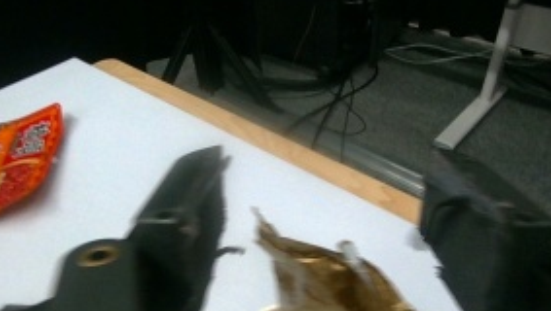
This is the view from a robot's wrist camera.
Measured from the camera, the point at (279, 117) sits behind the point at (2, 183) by 1.2 meters.
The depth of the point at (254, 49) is 1.6 meters.
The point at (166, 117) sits 0.6 meters from the camera.
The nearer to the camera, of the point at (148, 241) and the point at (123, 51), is the point at (148, 241).
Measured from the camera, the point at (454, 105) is 1.6 meters away.
